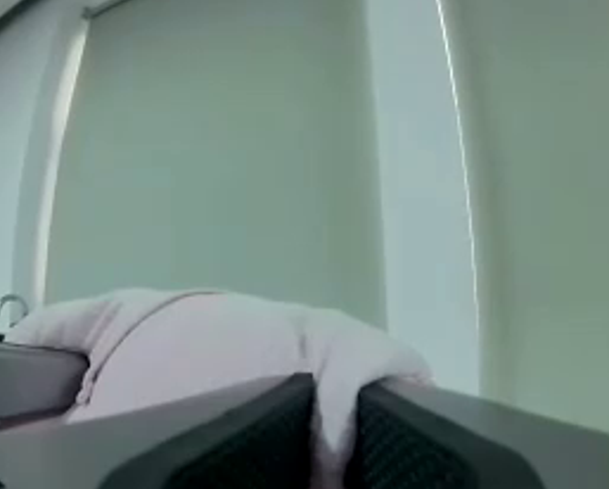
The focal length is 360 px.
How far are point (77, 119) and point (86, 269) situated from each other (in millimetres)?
751

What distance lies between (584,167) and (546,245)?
0.247 metres

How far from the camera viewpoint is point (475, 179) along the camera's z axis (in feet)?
3.001

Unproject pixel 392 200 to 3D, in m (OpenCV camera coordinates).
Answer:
(0.210, -0.103, 0.833)

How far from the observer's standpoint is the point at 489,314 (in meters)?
0.884

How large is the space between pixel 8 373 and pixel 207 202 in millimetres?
1124

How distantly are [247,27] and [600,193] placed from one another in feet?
4.343

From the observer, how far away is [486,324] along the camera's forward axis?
88.5 cm

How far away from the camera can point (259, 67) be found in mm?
1180

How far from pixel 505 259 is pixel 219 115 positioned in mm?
1049

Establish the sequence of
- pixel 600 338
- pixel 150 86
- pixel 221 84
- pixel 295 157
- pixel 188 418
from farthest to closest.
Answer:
pixel 150 86
pixel 221 84
pixel 295 157
pixel 600 338
pixel 188 418

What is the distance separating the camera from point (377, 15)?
0.880m

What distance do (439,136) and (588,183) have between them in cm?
45.7

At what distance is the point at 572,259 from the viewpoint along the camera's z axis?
2.657 ft

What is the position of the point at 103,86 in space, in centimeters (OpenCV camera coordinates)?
(-98.0, -73.0, 149.4)

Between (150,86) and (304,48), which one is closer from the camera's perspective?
(304,48)

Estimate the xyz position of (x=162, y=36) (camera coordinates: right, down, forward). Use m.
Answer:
(-0.650, -0.909, 1.382)

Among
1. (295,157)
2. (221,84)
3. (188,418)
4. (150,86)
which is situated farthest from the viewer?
(150,86)

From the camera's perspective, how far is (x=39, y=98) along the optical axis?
1455 millimetres

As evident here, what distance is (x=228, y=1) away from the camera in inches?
49.89

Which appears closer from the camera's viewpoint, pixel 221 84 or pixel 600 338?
pixel 600 338

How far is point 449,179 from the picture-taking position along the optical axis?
788mm

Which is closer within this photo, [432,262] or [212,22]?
[432,262]
